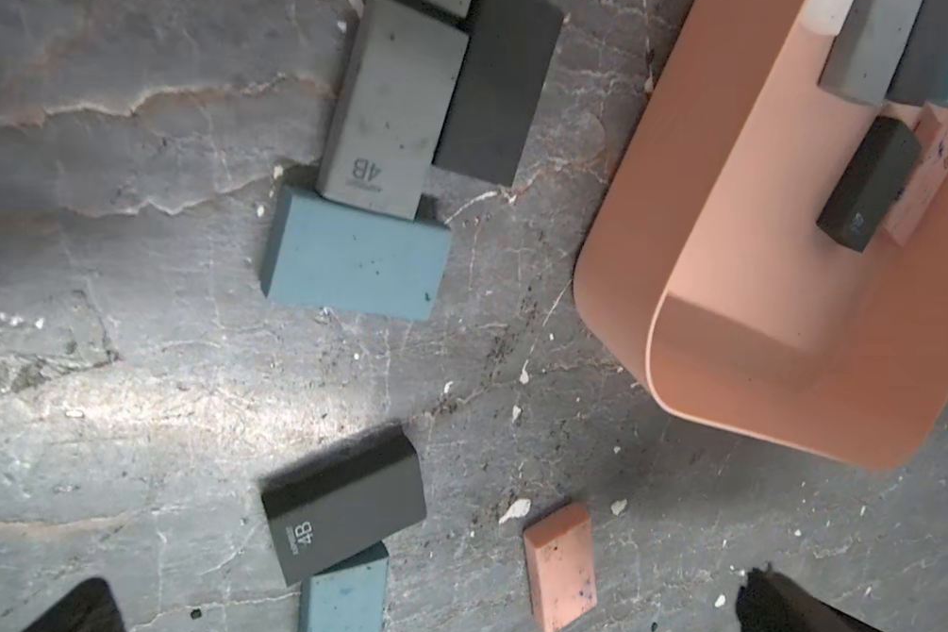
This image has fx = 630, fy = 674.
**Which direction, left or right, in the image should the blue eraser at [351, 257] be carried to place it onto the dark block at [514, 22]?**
right

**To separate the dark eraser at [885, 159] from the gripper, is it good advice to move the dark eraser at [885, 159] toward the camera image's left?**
no

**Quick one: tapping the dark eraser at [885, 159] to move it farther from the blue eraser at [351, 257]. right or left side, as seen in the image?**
left

